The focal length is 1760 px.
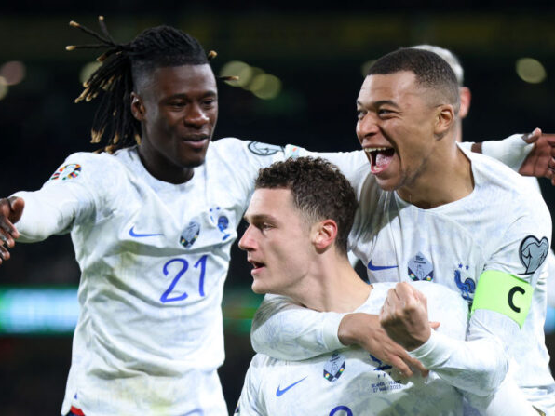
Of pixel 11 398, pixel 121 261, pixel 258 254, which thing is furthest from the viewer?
pixel 11 398

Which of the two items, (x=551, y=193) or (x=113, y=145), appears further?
(x=551, y=193)

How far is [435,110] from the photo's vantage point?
579 centimetres

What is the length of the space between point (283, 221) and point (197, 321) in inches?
65.9

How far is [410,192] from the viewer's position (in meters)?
6.02

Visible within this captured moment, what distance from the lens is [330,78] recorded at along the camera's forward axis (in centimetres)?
2909

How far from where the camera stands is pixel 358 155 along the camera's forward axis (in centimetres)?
638

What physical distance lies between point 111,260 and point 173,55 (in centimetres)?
93

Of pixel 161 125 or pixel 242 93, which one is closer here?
pixel 161 125

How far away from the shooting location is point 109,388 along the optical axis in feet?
23.2

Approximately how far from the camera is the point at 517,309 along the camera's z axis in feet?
17.6

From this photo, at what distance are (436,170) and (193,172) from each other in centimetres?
182

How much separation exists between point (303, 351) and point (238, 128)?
2206cm

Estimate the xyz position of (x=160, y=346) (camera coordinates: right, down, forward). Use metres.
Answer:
(-0.47, 0.56, 7.11)

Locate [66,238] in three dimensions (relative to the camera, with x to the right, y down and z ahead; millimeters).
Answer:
(-3078, 449, 25743)

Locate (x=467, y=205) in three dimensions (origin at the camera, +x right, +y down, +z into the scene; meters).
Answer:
(0.63, -0.01, 5.81)

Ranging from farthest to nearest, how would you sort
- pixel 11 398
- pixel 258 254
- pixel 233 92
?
pixel 233 92
pixel 11 398
pixel 258 254

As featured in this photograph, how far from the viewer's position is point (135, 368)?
7.06 metres

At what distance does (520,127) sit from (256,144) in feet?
68.4

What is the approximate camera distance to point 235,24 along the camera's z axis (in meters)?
24.8

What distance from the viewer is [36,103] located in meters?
27.6

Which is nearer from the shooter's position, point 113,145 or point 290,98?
point 113,145

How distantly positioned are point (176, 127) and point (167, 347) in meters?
0.89
